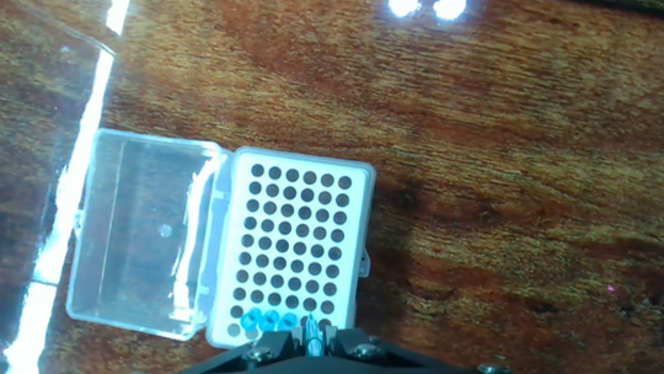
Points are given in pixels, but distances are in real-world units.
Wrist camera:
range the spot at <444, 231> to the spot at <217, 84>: 0.188 m
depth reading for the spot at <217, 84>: 0.387 m
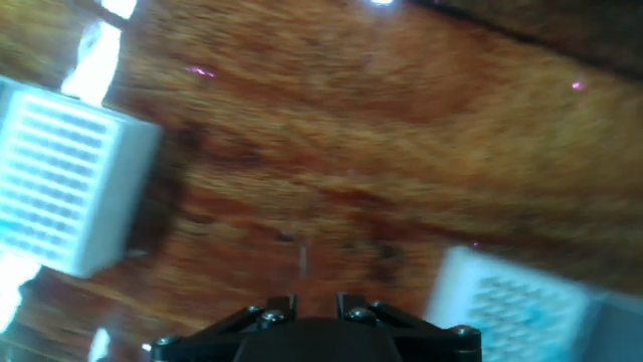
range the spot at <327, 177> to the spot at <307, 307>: 0.107 m
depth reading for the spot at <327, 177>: 0.367 m
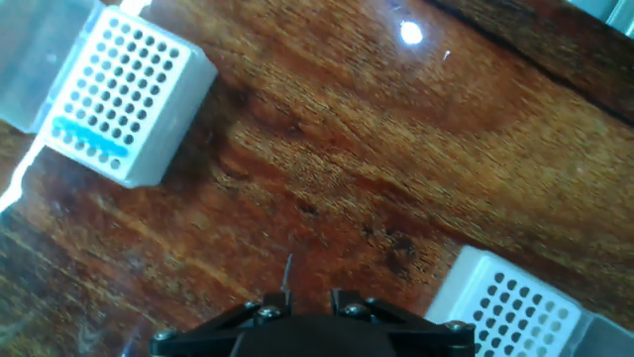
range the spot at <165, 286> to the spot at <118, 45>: 0.202 m
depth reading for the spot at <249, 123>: 0.392 m
